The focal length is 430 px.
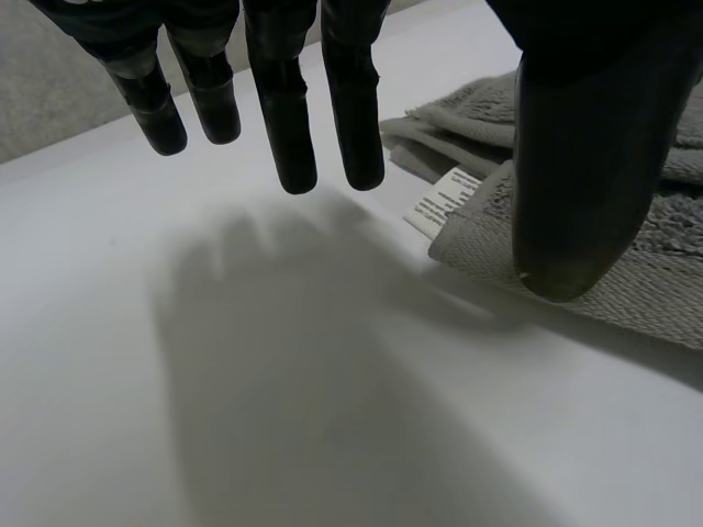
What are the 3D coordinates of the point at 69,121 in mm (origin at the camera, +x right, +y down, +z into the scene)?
(-336, -174, 508)

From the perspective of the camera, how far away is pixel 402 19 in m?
0.584

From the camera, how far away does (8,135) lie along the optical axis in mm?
487

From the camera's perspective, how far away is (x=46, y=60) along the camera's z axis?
18.71 inches

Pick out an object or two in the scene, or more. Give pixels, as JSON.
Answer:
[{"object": "label", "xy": [442, 200]}]

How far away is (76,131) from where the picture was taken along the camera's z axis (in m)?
0.515

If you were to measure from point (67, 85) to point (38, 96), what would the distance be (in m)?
0.032

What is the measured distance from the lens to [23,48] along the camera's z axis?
0.462 metres

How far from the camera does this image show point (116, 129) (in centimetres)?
48.1

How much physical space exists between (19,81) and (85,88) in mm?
62

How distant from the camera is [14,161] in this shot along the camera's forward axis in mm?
478

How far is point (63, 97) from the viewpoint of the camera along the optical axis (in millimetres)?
496

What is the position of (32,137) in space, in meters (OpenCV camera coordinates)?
(-0.373, -0.151, 0.498)
